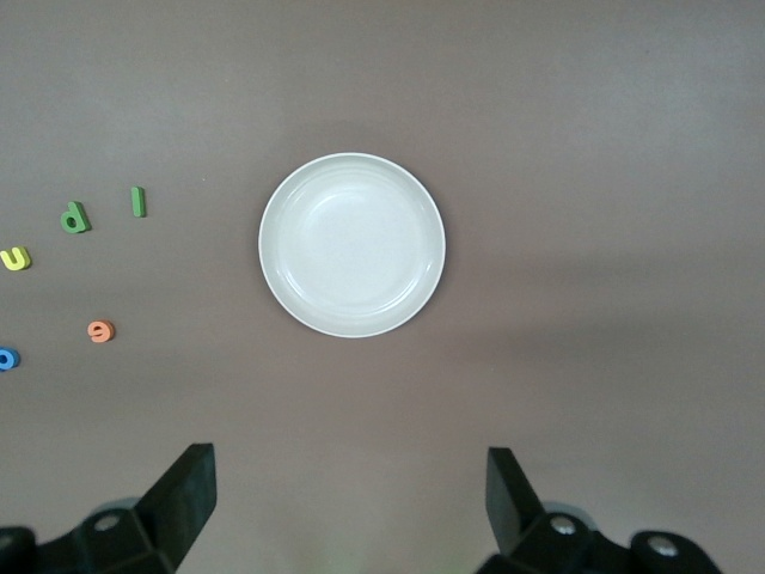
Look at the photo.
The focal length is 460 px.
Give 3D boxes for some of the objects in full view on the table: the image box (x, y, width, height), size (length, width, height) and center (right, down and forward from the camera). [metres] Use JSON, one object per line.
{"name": "white plate", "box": [259, 153, 187, 184], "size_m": [0.195, 0.193, 0.018], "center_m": [-0.034, -0.043, 0.508]}

